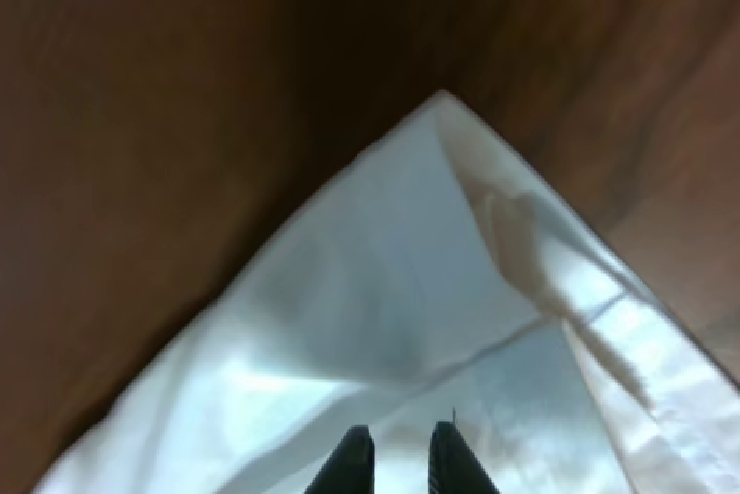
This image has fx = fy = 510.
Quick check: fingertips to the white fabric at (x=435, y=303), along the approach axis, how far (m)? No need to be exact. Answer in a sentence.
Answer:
The along-axis distance from the fingertips to the white fabric at (x=435, y=303) works out to 0.04 metres.
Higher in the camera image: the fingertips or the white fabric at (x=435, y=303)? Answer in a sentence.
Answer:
The white fabric at (x=435, y=303) is higher in the camera image.
